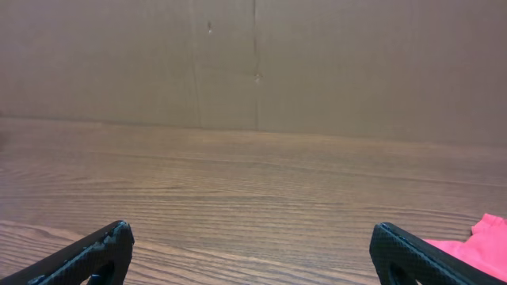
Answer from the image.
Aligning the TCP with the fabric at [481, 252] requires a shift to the right.
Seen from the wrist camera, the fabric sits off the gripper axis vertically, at 174 mm down.
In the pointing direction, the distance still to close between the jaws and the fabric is 151 mm.
